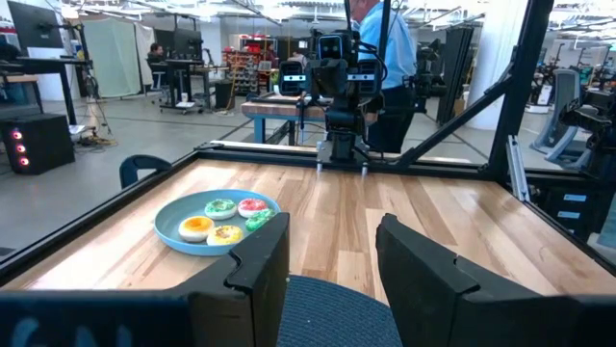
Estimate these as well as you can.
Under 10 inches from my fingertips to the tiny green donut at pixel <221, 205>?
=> nope
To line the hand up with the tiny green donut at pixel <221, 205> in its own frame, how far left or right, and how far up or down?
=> 6.2 inches to the left / 6.6 inches down
